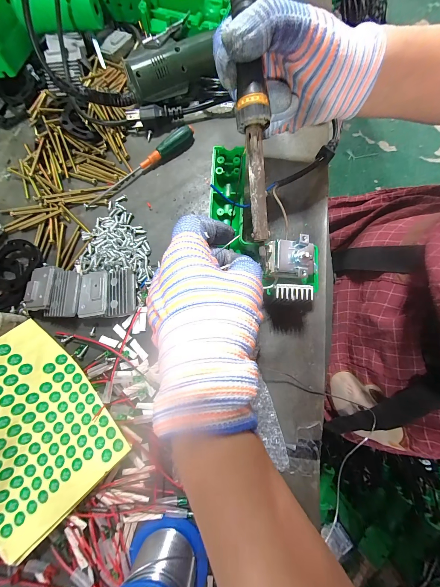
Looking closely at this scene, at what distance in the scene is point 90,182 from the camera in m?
0.281

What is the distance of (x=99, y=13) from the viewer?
306 mm

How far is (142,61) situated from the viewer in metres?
0.265

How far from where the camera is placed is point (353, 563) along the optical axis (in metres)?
0.599

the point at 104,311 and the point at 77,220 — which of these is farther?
the point at 77,220

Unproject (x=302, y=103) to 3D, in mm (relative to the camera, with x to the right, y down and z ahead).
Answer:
(72, -166, 203)

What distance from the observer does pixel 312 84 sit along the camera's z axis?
0.593ft

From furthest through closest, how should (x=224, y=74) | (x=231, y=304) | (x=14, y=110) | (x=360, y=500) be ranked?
(x=360, y=500) > (x=14, y=110) > (x=224, y=74) > (x=231, y=304)

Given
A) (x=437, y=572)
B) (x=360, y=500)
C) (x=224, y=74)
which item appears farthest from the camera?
(x=360, y=500)

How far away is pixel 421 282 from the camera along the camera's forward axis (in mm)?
262

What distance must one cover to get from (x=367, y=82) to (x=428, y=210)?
0.206 m

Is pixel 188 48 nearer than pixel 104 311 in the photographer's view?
No

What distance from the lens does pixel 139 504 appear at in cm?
20.1

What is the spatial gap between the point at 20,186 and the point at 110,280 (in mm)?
186

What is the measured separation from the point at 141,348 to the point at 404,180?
56.36 inches

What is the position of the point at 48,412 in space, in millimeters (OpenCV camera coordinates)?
(-157, 110, 213)

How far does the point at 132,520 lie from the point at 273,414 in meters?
0.150

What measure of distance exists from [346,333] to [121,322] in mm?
301

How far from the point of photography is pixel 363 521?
625 millimetres

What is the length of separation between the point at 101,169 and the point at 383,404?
1.485 feet

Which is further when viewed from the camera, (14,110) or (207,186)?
(14,110)

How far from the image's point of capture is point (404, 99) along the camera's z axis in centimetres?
21.5

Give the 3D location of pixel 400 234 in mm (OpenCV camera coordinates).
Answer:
(225, -74, 288)
